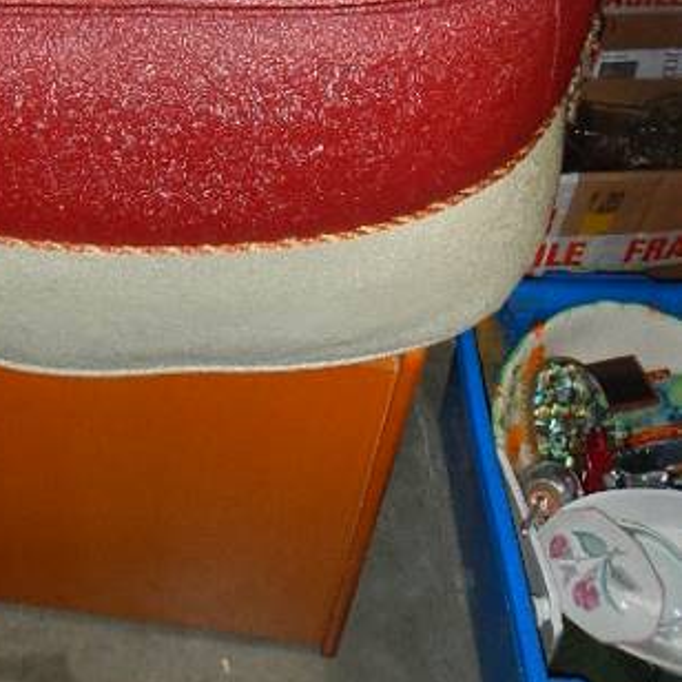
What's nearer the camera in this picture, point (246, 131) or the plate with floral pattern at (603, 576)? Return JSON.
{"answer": "point (246, 131)"}
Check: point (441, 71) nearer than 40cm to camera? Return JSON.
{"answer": false}
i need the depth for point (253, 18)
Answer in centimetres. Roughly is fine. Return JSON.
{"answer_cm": 79}
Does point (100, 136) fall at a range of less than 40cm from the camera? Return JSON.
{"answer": false}
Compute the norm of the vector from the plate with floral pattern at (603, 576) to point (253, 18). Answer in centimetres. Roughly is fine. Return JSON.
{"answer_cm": 73}
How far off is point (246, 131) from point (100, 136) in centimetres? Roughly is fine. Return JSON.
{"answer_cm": 7}
